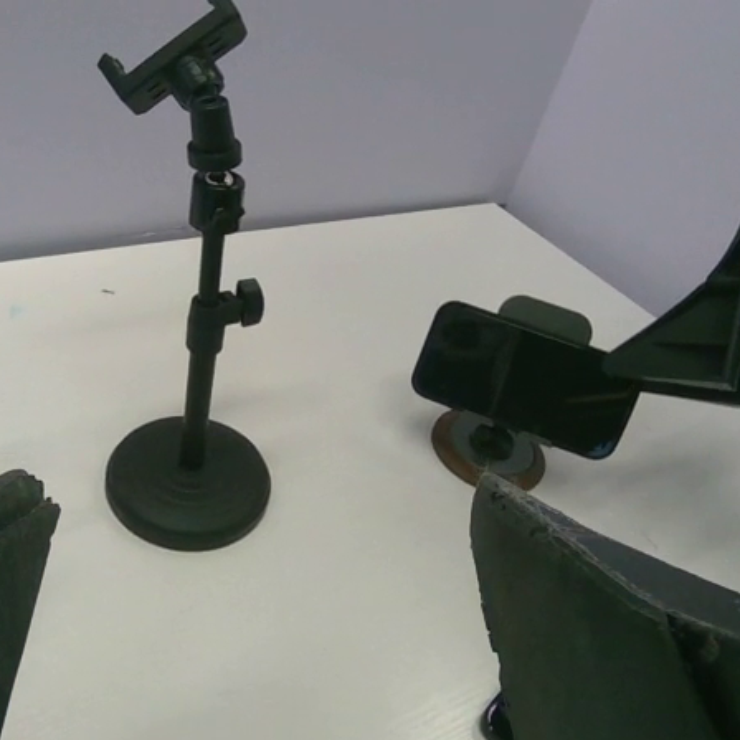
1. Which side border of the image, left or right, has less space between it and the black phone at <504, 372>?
right
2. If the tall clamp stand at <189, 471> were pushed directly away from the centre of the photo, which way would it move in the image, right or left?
left
